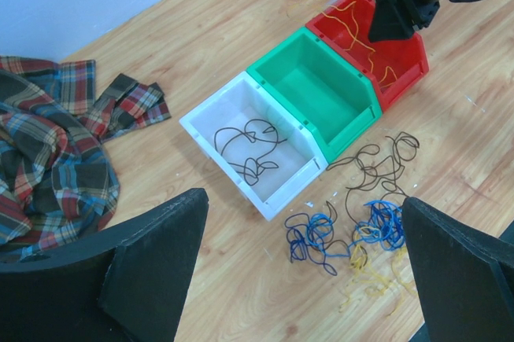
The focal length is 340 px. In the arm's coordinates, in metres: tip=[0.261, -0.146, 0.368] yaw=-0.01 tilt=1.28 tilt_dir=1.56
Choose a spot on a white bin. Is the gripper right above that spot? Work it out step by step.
White bin: pixel (242, 103)
Going straight down, the gripper lands at: (305, 269)
Error right in the image ≈ -0.104 m
Error up in the image ≈ 0.244 m
Image right, in the arm's axes = (cos(yaw), sin(yaw)) = (cos(-0.01), sin(-0.01)) = (1.000, -0.010)
Image up, in the arm's axes = (-sin(yaw), cos(yaw)) = (0.010, 1.000)
Move = error right × image right + error up × image up = -0.104 × (1.000, -0.010) + 0.244 × (0.010, 1.000) = (-0.102, 0.245) m
Goal = tip + move = (0.261, -0.146) + (-0.102, 0.245) = (0.159, 0.099) m
Distance to move = √((-0.102)² + 0.245²) = 0.265 m
Lined up (within 0.02 m)? 0.265 ≥ 0.02, so no
